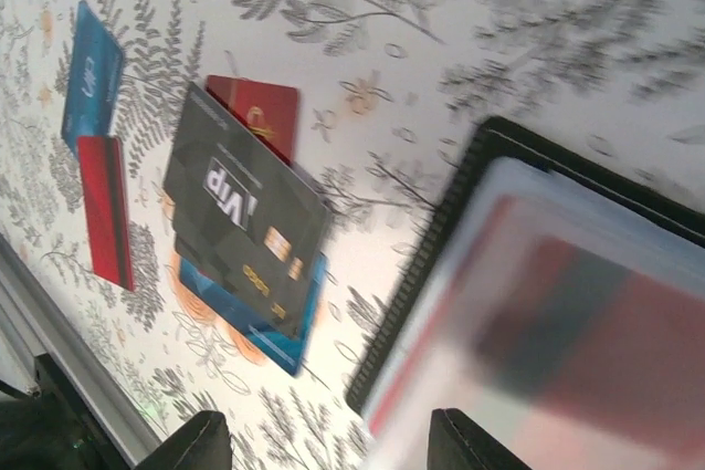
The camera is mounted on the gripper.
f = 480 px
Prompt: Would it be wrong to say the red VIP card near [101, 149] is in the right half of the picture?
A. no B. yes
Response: B. yes

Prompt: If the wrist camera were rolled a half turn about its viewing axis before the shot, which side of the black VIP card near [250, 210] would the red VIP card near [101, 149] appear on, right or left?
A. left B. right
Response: B. right

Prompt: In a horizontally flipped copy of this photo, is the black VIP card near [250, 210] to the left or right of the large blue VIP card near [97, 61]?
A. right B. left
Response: B. left

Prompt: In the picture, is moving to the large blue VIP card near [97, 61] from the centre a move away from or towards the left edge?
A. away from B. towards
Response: B. towards

